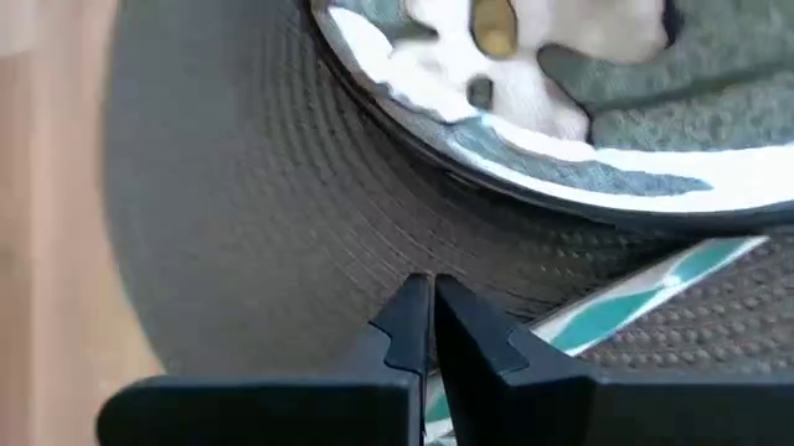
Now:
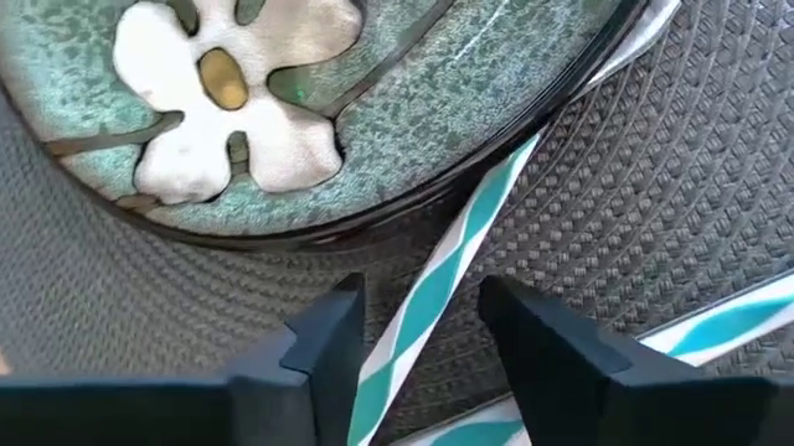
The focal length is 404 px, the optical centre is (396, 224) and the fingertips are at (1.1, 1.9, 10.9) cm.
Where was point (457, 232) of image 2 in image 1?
[655, 275]
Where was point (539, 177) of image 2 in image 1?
[746, 267]
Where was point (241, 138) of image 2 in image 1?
[488, 85]
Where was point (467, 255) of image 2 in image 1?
[651, 302]
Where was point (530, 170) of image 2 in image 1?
[744, 257]
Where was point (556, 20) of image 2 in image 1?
out of view
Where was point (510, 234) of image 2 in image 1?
[691, 302]
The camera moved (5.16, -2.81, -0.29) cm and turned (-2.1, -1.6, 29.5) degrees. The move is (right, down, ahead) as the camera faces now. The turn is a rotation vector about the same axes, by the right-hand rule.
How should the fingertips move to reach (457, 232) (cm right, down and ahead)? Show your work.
Same point in image 1: (655, 275)
Lens distortion: small
Without the rotation = (655, 275) rotated by (2.1, 1.6, -29.5) degrees = (659, 122)
Shift in x = 659 - 457 = 202 px
Pixels from centre = 659 - 396 = 263 px
Depth = (focal length · move right - pixels from centre · move ahead) / shift = (404 · 5.16 - 263 · (-0.29)) / 202 = (2084.64 - (-76.27)) / 202 = 2160.91 / 202 = 10.7 cm
Right of the camera = (x - centre x) · depth / focal length = (457 - 396) · 10.7 / 404 = 1.6 cm
Down from the camera = (y - centre y) · depth / focal length = (232 - 224) · 10.7 / 404 = 0.2 cm
Offset = (right, down, depth) - fingertips = (1.6, 0.2, 10.7) - (1.1, 1.9, 10.9) = (0.5, -1.7, -0.2) cm
Between the fingers? maybe
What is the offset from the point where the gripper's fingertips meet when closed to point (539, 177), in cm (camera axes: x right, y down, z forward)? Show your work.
Same point in image 1: (746, 267)
Lens distortion: small
Without the rotation = (746, 267) rotated by (2.1, 1.6, -29.5) degrees = (739, 68)
Shift in x = 739 - 539 = 200 px
Pixels from centre = 739 - 396 = 343 px
Depth = (focal length · move right - pixels from centre · move ahead) / shift = (404 · 5.16 - 343 · (-0.29)) / 200 = (2084.64 - (-99.47)) / 200 = 2184.11 / 200 = 10.9 cm
Right of the camera = (x - centre x) · depth / focal length = (539 - 396) · 10.9 / 404 = 3.9 cm
Down from the camera = (y - centre y) · depth / focal length = (177 - 224) · 10.9 / 404 = -1.3 cm
Offset = (right, down, depth) - fingertips = (3.9, -1.3, 10.9) - (1.1, 1.9, 10.9) = (2.8, -3.2, 0.0) cm
Between the fingers? no
